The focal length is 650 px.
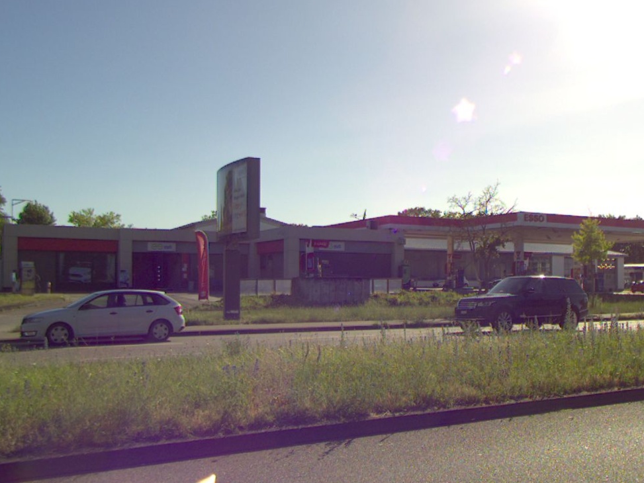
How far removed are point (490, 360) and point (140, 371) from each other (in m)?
4.12

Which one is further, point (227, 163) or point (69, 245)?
point (69, 245)

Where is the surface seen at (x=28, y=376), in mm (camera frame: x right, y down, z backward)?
(-2973, 1325, -6779)

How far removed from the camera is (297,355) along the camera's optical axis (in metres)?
7.47

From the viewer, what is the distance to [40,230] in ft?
148

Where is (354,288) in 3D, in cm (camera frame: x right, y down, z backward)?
(183, 248, -3543)

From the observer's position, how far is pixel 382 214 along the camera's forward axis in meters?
48.9

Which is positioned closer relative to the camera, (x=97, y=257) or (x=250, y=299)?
(x=250, y=299)

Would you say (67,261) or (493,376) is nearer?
(493,376)

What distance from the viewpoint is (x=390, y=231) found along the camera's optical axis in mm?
48261

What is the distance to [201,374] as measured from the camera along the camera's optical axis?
22.4 feet

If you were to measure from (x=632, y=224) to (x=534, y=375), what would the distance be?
49.1m

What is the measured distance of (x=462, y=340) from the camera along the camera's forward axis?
29.1 feet

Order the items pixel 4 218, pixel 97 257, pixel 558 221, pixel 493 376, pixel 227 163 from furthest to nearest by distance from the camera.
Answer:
pixel 558 221
pixel 97 257
pixel 4 218
pixel 227 163
pixel 493 376

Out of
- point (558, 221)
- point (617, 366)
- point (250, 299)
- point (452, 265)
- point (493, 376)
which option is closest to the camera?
point (493, 376)

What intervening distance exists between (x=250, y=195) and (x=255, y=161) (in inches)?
47.8

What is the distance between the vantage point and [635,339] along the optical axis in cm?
897

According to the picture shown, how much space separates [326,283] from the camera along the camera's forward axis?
34.6 meters

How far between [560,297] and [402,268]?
37618mm

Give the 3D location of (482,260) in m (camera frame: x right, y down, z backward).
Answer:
(8.55, 0.94, -34.00)

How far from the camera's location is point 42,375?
21.6 feet

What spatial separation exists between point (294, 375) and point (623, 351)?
4.58 metres

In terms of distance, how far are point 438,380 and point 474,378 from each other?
458 mm
